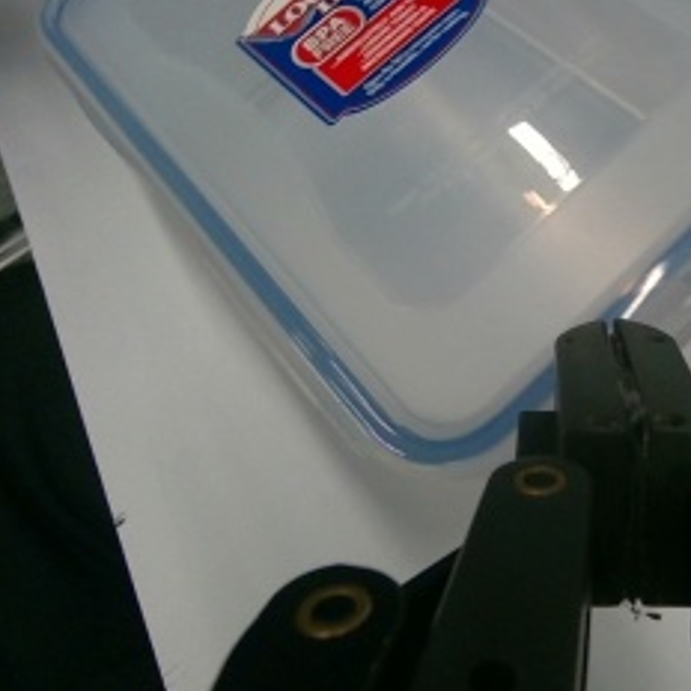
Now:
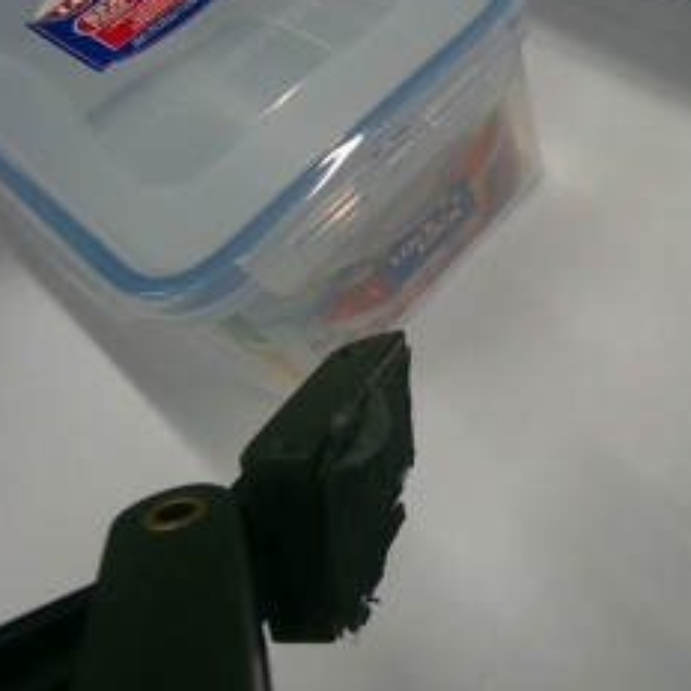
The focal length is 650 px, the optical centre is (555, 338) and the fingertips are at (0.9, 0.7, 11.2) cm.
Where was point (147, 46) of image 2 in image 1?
[384, 95]
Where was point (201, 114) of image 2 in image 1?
[455, 208]
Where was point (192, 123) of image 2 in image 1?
[445, 219]
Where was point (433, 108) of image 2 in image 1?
out of view
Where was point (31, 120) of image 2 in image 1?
[249, 175]
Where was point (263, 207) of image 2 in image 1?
[550, 350]
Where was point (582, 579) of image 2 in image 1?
out of view
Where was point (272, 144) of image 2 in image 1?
[547, 262]
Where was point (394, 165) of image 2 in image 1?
out of view
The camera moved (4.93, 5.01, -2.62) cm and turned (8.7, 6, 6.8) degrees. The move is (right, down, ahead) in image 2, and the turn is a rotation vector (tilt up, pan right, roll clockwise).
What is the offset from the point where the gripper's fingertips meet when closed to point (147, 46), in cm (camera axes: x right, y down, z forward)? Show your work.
Match in image 1: (384, 95)
Lens distortion: small
With the camera's turn undone = (384, 95) rotated by (-8.7, -6, -6.8) degrees = (296, 221)
Parallax in y = 221 - 46 = 175 px
Pixels from centre = 221 - 338 = -117 px
Depth = (focal length * move down - pixels from centre * move ahead) / parallax = (650 * 5.01 - (-117) * (-2.62)) / 175 = (3256.5 - 306.54) / 175 = 2949.96 / 175 = 16.9 cm
Right of the camera = (x - centre x) * depth / focal length = (147 - 555) * 16.9 / 650 = -10.6 cm
Down from the camera = (y - centre y) * depth / focal length = (46 - 338) * 16.9 / 650 = -7.6 cm
From the fingertips = (right, down, depth) - fingertips = (-10.6, -7.6, 16.9) - (0.9, 0.7, 11.2) = (-11.5, -8.3, 5.7) cm
If I closed now, would that point be between the fingertips? no
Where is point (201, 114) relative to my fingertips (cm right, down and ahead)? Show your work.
Match in image 1: (455, 208)
Lens distortion: small
With the camera's turn undone = (455, 208) rotated by (-8.7, -6, -6.8) degrees = (377, 323)
Parallax in y = 323 - 114 = 209 px
Pixels from centre = 323 - 338 = -15 px
Depth = (focal length * move down - pixels from centre * move ahead) / parallax = (650 * 5.01 - (-15) * (-2.62)) / 209 = (3256.5 - 39.3) / 209 = 3217.2 / 209 = 15.4 cm
Right of the camera = (x - centre x) * depth / focal length = (201 - 555) * 15.4 / 650 = -8.4 cm
Down from the camera = (y - centre y) * depth / focal length = (114 - 338) * 15.4 / 650 = -5.3 cm
From the fingertips = (right, down, depth) - fingertips = (-8.4, -5.3, 15.4) - (0.9, 0.7, 11.2) = (-9.3, -6.0, 4.2) cm
If I closed now, would that point be between the fingertips? no
